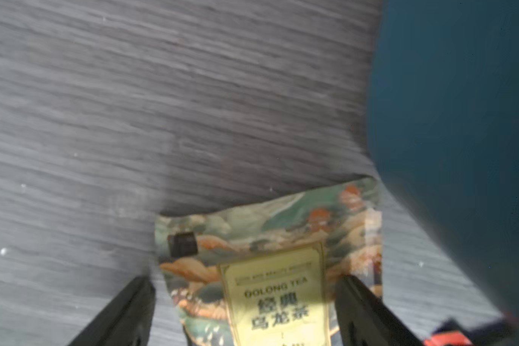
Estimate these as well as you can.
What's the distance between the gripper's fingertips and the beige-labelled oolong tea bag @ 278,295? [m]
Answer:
Around 0.017 metres
